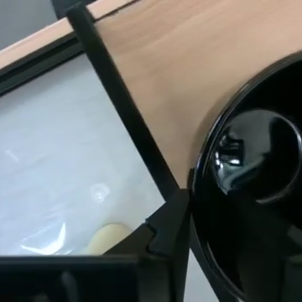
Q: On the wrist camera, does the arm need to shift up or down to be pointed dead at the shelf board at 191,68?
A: Up
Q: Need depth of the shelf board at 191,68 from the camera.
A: 7.3 inches
